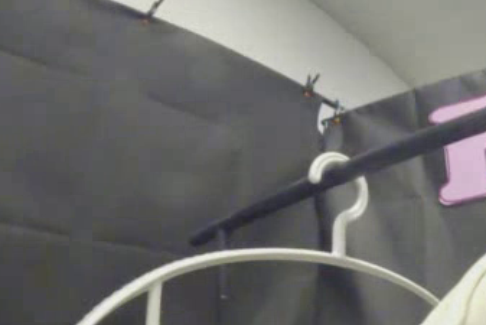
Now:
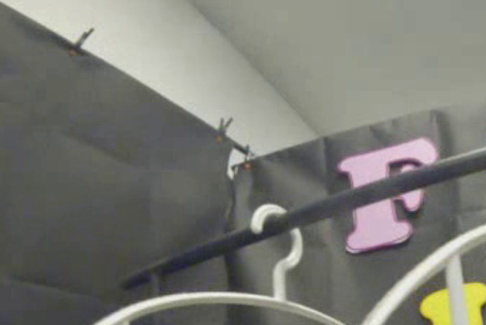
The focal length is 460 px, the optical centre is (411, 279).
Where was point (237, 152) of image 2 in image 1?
[326, 107]
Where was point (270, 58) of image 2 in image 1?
[357, 15]
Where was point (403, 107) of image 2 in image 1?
out of view
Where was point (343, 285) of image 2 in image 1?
[437, 238]
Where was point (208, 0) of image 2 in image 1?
out of view
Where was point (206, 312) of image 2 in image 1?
[297, 268]
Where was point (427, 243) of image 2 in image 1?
out of view
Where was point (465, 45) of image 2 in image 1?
out of view
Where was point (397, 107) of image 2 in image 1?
out of view
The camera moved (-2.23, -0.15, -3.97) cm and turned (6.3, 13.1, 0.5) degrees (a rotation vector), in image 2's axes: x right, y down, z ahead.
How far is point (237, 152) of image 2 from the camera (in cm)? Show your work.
Same point in image 1: (326, 107)
Lens distortion: too large to triangulate
Depth by eye ≈ 144.8 cm
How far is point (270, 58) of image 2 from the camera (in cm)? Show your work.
Same point in image 1: (357, 15)
Lens distortion: too large to triangulate
Depth by eye ≈ 221.4 cm
